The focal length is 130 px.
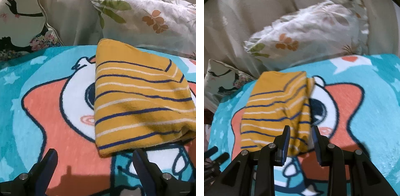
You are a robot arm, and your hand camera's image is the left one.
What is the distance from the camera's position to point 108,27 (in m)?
0.346

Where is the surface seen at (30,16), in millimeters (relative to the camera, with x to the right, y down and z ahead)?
(-174, -229, 253)

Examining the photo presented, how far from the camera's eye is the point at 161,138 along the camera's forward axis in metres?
0.172

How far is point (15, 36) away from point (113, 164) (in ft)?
1.346

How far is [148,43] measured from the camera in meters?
0.360

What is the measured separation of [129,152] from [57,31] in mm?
445

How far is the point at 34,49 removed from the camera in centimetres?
36.8

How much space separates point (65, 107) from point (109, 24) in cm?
27.3

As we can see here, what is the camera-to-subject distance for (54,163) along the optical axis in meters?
0.097

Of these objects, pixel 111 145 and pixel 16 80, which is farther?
pixel 16 80

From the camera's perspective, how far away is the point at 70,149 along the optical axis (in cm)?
19.9

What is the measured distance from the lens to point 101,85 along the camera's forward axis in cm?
22.3

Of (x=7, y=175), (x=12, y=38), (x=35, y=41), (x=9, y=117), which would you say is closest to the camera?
(x=7, y=175)

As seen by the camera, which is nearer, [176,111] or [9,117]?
[176,111]

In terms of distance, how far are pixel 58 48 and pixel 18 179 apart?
1.323 ft

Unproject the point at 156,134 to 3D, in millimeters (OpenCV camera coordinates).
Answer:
(91, 53, 174)

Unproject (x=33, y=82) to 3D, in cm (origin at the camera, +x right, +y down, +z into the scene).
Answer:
(-16.7, -4.6, 30.1)

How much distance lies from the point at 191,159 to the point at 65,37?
51.9 cm

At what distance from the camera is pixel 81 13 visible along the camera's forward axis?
336 mm

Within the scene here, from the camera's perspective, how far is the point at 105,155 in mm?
193

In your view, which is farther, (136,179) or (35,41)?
(35,41)

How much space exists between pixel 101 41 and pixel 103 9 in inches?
3.86

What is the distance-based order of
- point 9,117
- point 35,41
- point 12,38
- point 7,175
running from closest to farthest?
point 7,175 → point 9,117 → point 12,38 → point 35,41
